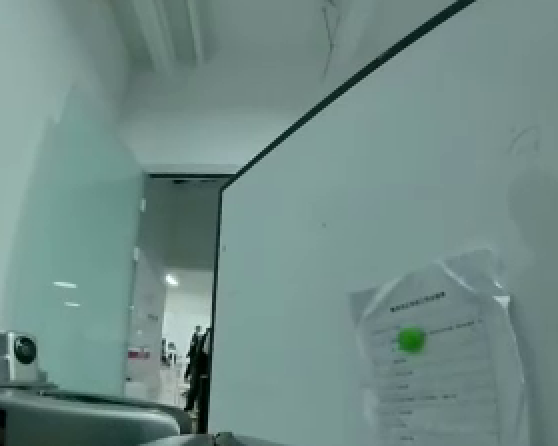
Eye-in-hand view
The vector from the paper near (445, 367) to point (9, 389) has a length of 391 mm.
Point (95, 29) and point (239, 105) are 1136 mm apart.
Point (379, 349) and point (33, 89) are 1670 mm apart.
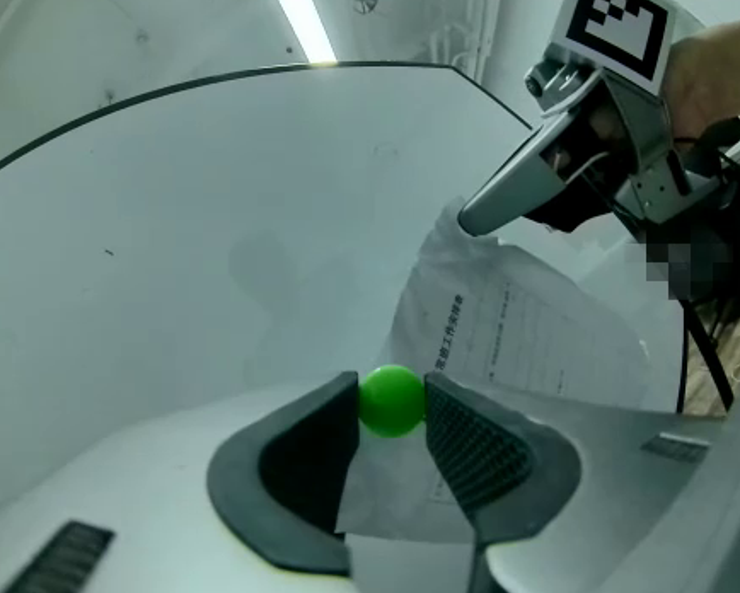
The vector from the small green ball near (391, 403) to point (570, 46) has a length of 193 mm.
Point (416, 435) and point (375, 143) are 319 mm apart.
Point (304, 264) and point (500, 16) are 3233 mm apart.
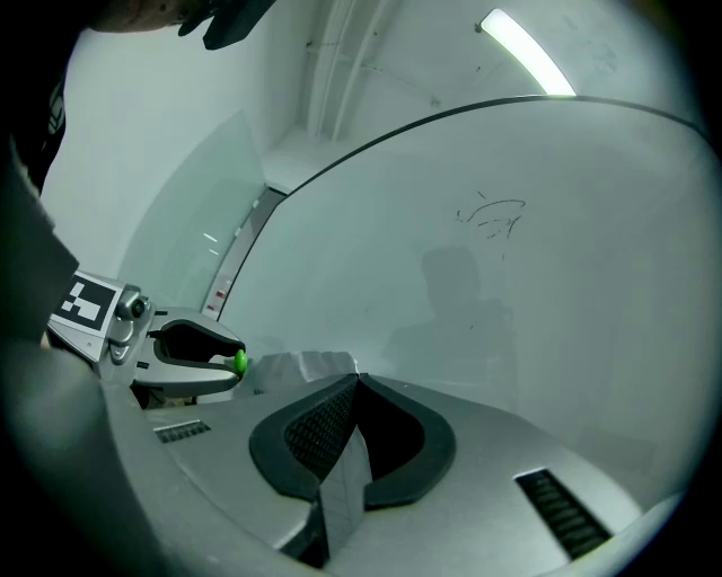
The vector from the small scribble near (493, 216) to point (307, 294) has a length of 195 mm.
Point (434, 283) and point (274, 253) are 346 mm apart.
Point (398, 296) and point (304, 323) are 109 mm apart.
